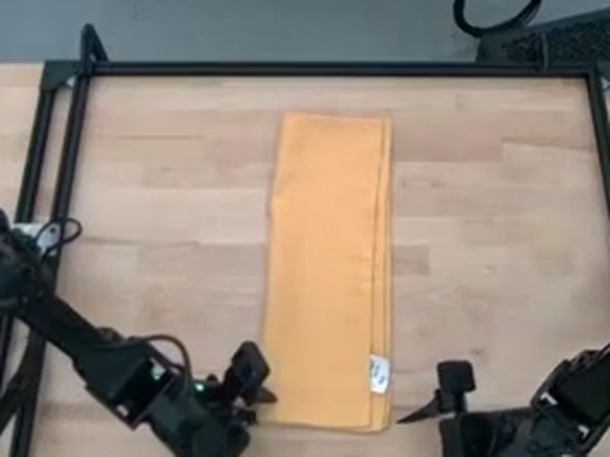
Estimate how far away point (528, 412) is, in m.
0.823
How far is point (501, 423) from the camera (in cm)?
82.1
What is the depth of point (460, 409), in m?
0.872
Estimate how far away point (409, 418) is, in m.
0.897
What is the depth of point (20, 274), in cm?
66.8
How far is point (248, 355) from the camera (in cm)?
86.8
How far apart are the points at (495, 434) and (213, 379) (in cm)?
35.4
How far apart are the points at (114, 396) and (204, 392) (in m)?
0.127
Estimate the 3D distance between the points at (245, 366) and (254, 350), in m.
0.021
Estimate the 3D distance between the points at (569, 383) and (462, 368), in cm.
14.5
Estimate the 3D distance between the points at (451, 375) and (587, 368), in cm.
17.1
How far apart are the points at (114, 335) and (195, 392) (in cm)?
13.6
